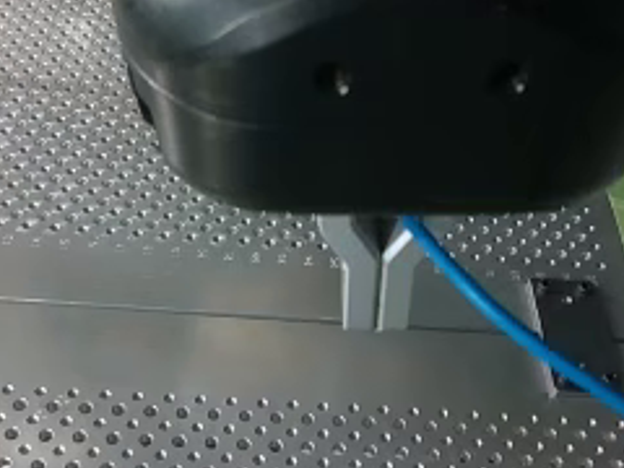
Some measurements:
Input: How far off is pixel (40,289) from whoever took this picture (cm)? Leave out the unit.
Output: 55.0
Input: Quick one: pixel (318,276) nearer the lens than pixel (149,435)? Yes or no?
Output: no
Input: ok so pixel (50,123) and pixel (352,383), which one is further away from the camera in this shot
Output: pixel (50,123)
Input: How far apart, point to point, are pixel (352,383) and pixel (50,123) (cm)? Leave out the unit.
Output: 34.2
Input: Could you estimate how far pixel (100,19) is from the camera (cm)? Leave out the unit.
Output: 77.1
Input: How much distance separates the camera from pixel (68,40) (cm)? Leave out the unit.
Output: 74.3
